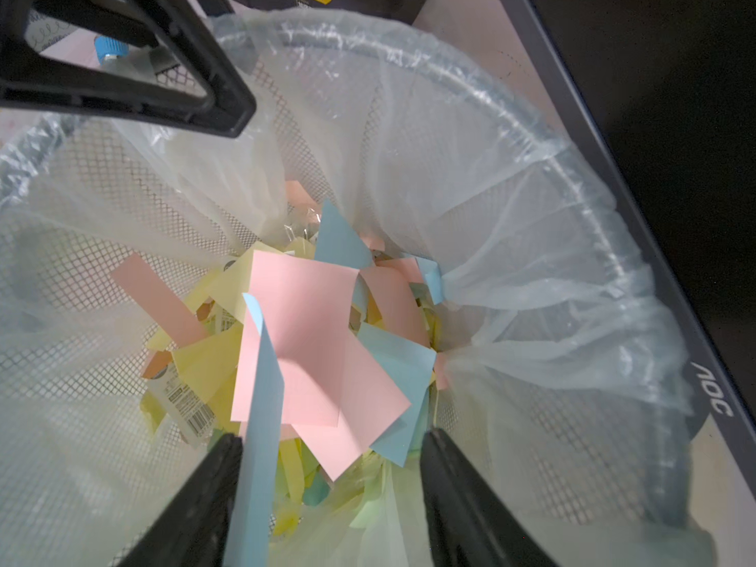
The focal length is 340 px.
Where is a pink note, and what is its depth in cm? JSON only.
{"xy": [133, 275], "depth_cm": 18.6}
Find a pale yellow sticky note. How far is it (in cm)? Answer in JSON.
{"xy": [229, 286], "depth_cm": 23.5}
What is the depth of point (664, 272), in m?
0.17
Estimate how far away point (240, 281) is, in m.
0.23
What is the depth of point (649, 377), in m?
0.09
